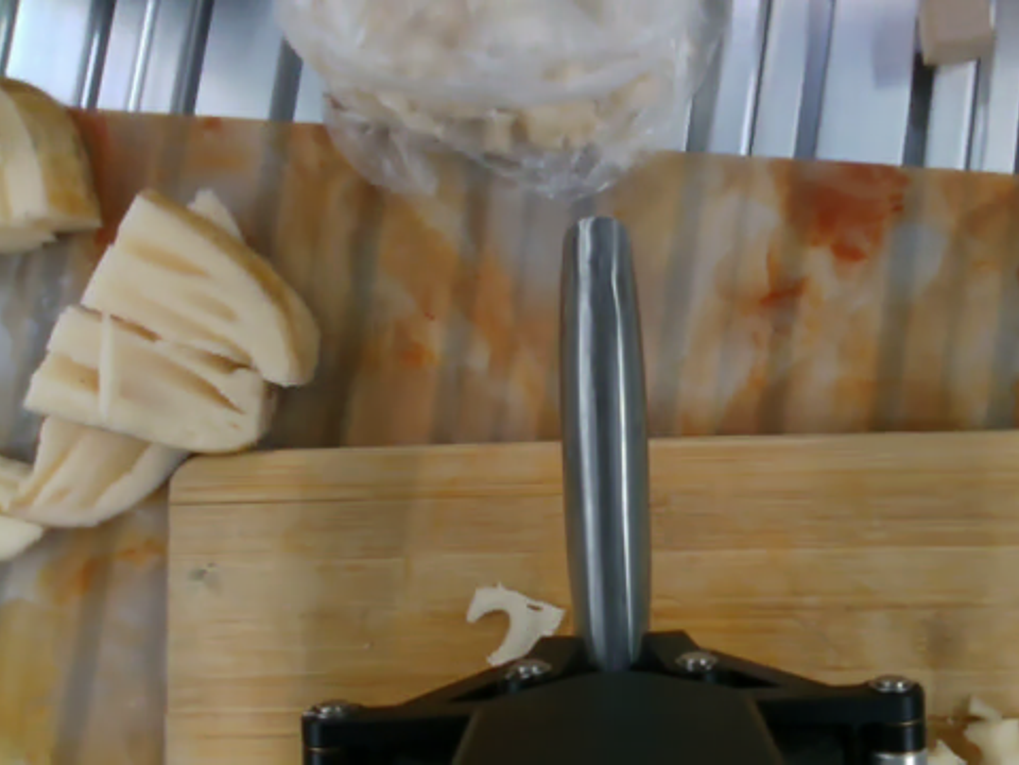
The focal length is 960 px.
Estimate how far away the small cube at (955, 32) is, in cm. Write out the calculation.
Physical size ~ 2.5 cm
Opposite edges: (920, 32), (994, 32)
Apparent size = 994 - 920 = 74 px
Distance = focal length * physical size / apparent size = 960 * 2.5 / 74 = 32.4 cm
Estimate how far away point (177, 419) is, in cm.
32.8
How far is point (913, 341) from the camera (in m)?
0.35
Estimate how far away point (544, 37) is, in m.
0.31
